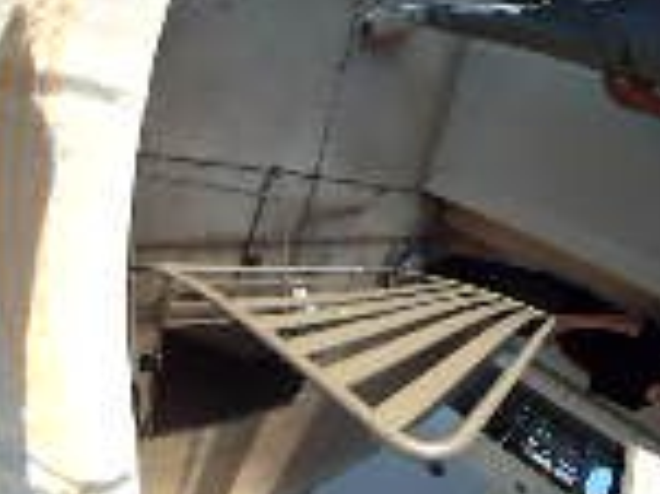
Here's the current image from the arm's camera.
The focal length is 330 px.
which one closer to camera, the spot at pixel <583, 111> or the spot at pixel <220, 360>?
The spot at pixel <220, 360>.
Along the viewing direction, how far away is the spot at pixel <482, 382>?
472.4 cm.
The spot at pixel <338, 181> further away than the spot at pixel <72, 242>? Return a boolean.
True
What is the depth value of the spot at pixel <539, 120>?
115.6 cm.
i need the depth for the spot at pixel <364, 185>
130.1 cm.
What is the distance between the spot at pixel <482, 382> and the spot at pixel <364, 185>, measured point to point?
470.3 cm.
